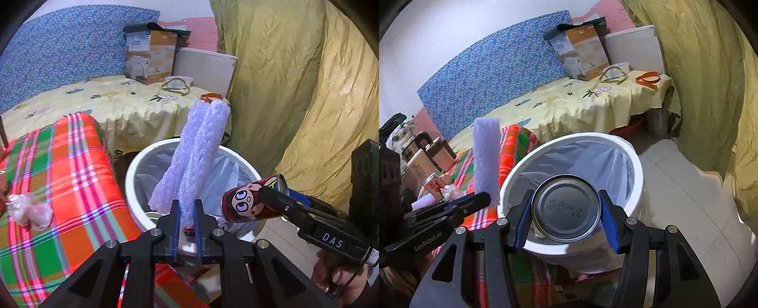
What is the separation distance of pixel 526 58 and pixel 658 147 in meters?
1.435

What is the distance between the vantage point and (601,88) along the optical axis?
2.425ft

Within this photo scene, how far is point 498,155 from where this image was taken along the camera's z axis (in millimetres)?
149

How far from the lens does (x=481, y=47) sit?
3.227 ft

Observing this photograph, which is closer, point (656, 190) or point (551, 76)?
point (656, 190)

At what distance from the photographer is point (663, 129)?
82.5cm

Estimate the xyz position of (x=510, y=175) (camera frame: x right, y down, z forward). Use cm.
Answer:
(-10.6, 3.5, 27.3)

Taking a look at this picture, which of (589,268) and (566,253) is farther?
(589,268)

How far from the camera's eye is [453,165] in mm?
480

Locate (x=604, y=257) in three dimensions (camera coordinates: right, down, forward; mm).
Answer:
(54, 132, 155)

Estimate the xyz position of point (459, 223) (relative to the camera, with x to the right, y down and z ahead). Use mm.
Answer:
(-93, 59, 96)

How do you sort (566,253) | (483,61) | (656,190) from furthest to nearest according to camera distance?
1. (483,61)
2. (656,190)
3. (566,253)

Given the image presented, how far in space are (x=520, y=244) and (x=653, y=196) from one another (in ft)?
2.471

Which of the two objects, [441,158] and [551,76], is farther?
[551,76]

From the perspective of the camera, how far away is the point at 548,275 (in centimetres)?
20.9

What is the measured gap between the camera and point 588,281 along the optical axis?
275mm

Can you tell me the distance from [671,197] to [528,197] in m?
0.762

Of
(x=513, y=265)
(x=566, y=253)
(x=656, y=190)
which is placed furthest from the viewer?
(x=656, y=190)

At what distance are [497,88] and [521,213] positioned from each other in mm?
1554

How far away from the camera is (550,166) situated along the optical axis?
1.083 ft

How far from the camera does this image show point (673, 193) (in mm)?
583

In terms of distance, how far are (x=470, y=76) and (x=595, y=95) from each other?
1.318 m

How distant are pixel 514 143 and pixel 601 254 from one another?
0.376 m
